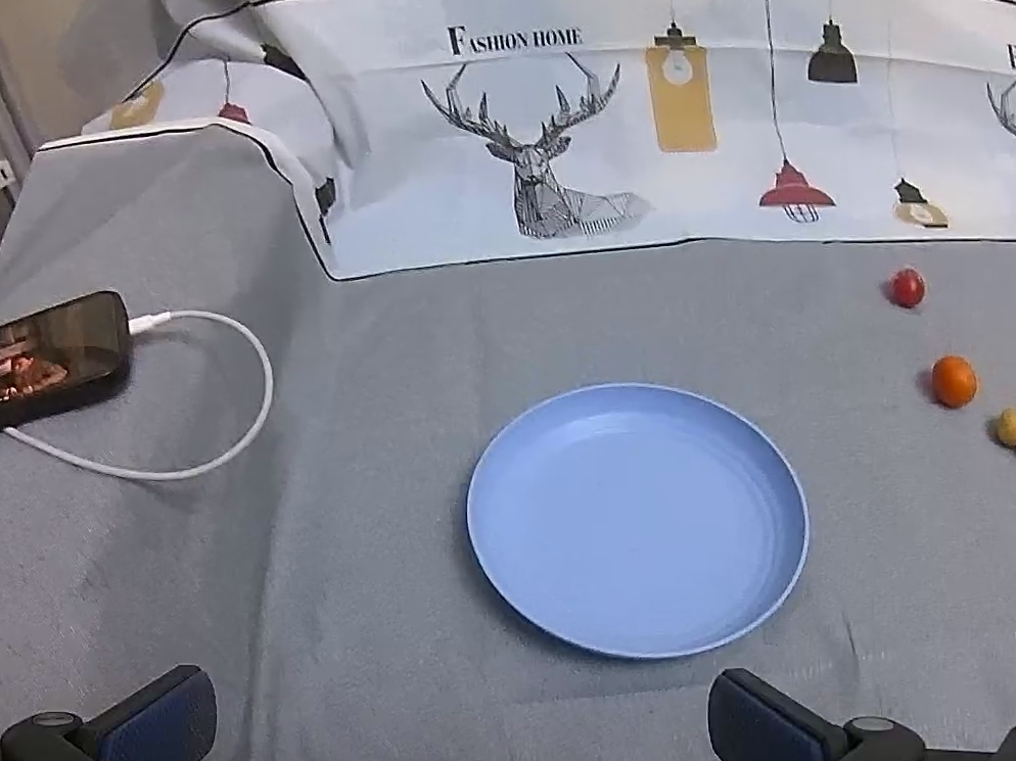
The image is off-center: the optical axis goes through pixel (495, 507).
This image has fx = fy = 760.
Write the position of the phone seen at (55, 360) relative to the camera as x, y, z, in inches, using the axes x right, y down, z forward.
Answer: (-7.9, -2.5, 12.9)
